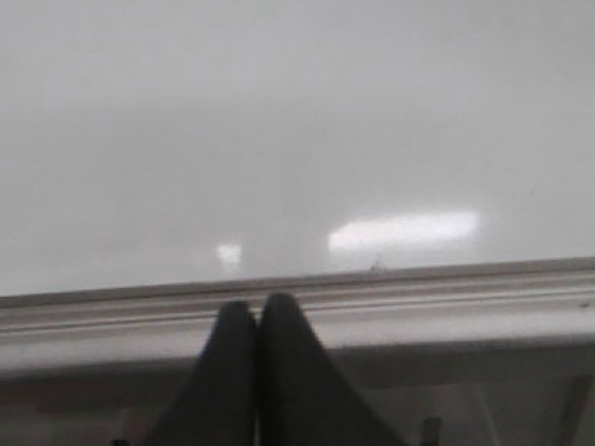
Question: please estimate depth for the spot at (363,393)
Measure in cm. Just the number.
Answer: 19.7

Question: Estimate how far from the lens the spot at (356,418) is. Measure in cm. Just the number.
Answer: 8.2

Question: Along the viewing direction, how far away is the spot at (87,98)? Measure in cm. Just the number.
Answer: 17.6

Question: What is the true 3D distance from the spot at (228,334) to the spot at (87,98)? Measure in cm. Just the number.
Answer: 9.8

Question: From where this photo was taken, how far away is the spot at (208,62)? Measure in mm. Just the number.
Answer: 176

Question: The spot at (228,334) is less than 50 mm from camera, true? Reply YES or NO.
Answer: NO

